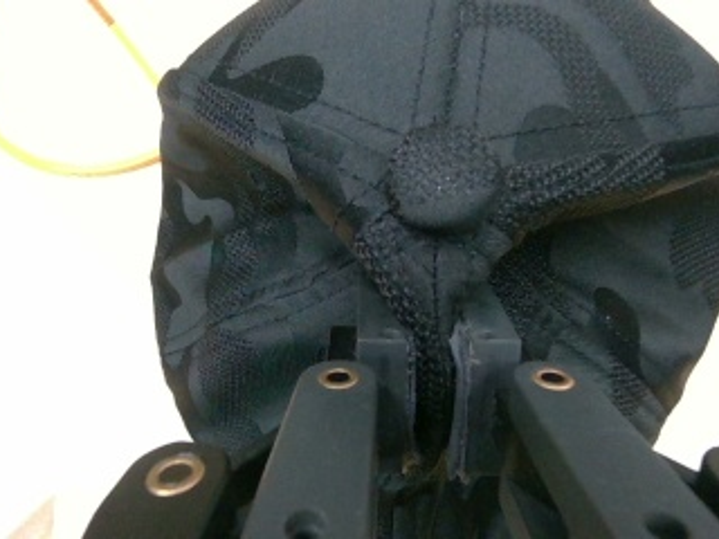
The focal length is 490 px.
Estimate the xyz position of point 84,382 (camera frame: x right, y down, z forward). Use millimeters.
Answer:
(-119, 49, 214)

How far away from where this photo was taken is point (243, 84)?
98mm

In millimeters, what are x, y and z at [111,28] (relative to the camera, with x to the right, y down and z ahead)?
(-124, -121, 247)

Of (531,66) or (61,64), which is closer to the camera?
(531,66)

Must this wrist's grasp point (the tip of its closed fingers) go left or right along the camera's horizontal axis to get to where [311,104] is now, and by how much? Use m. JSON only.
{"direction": "left", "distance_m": 0.022}

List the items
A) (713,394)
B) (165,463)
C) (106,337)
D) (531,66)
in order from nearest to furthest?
(165,463), (531,66), (713,394), (106,337)

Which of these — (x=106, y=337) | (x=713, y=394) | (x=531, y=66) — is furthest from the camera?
(x=106, y=337)

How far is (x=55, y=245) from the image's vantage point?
229 mm

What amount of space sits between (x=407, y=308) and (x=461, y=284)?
11 mm

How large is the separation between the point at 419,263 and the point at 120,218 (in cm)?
18.6

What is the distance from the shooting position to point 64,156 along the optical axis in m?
0.236

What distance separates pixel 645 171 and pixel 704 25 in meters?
0.177

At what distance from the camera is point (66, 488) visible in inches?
8.10

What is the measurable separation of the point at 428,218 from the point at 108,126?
208 mm

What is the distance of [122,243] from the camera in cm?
22.4

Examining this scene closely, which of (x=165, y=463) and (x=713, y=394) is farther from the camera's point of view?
(x=713, y=394)

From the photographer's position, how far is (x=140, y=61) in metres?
0.240

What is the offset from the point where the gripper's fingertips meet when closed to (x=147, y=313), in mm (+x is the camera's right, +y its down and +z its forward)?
(-105, 13, 104)

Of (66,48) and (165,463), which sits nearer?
(165,463)

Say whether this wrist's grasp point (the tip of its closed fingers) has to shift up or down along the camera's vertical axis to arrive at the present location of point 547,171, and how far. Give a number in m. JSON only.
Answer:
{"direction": "up", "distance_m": 0.024}

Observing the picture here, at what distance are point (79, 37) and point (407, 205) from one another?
24.5 cm

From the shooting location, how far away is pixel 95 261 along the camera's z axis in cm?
22.5

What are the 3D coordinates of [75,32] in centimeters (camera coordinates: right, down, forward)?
(-14.3, -12.0, 25.0)

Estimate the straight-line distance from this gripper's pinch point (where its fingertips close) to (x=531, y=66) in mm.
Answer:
54

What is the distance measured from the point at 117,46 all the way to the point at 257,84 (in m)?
0.192

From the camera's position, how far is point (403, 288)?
0.282 ft

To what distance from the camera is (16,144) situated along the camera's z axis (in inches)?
9.51
